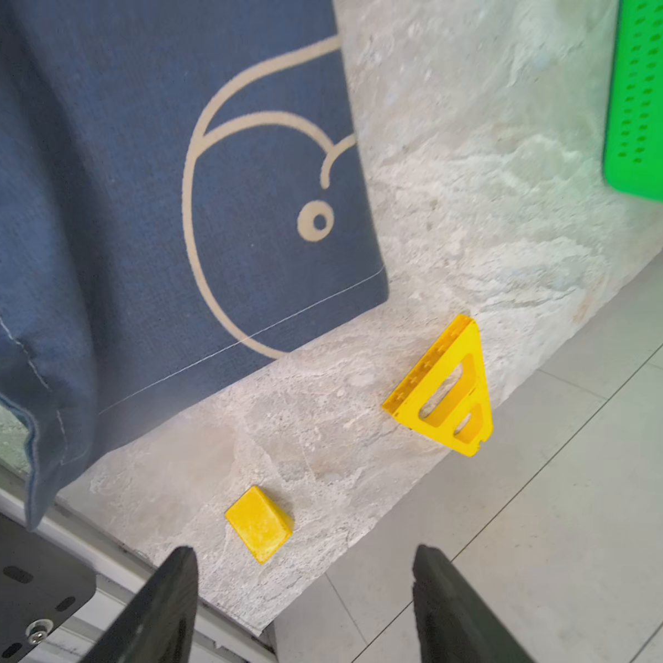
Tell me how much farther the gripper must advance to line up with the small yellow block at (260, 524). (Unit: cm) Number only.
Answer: 12.1
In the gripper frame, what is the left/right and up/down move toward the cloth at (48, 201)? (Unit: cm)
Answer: left by 9.7, then up by 7.1
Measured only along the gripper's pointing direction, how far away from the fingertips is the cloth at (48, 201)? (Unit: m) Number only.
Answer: 0.082
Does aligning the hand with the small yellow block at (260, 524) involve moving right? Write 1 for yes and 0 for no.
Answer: 0
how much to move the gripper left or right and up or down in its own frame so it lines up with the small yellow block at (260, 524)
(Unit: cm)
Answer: left by 3.5, then down by 13.6
